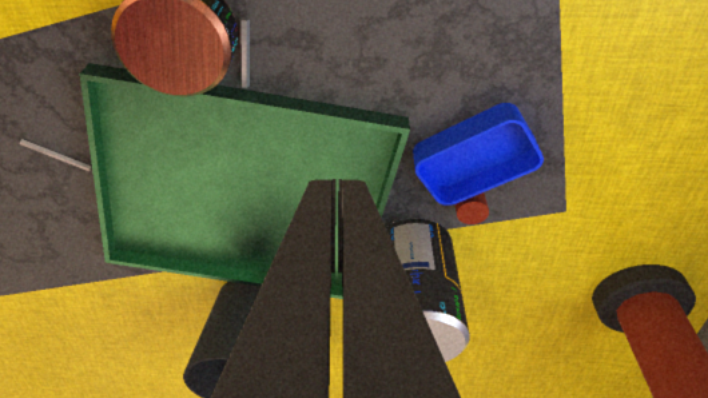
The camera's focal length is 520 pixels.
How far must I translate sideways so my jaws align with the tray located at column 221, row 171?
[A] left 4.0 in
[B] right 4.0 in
[A]
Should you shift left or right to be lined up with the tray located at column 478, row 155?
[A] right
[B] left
[A]
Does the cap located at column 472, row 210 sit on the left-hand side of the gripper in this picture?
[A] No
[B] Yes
[A]
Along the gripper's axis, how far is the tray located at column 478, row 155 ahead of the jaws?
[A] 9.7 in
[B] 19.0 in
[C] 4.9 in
[A]
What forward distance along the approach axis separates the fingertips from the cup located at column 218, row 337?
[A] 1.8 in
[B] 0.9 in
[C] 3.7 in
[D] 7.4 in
[D]
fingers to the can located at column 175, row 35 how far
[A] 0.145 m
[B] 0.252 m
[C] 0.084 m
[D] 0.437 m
[B]
